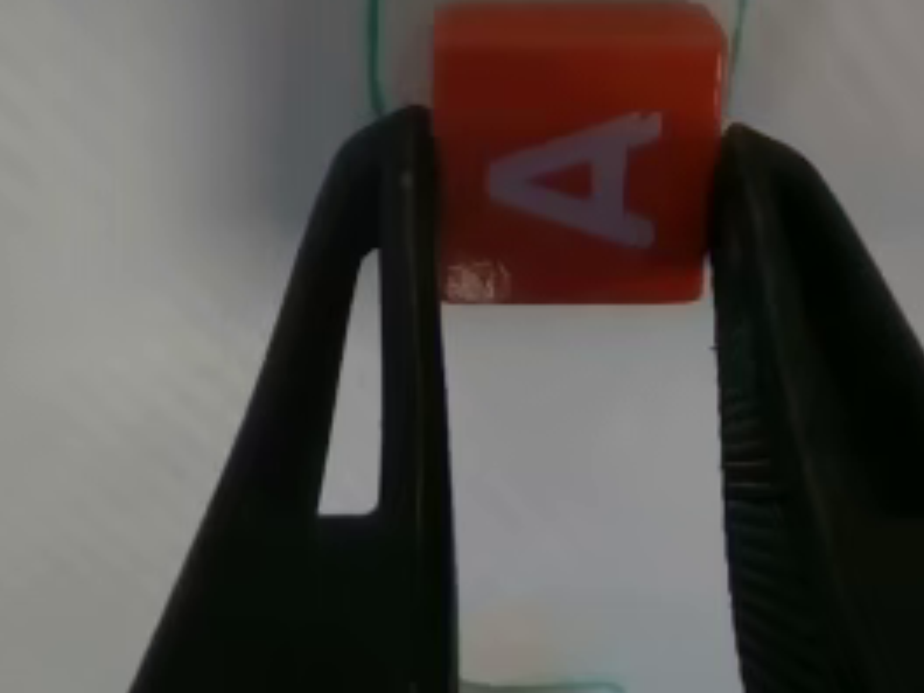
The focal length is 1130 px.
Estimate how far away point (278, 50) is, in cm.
12.5
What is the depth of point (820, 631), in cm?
7.5
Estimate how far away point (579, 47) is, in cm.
11.2
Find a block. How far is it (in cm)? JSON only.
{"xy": [579, 82], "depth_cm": 11.3}
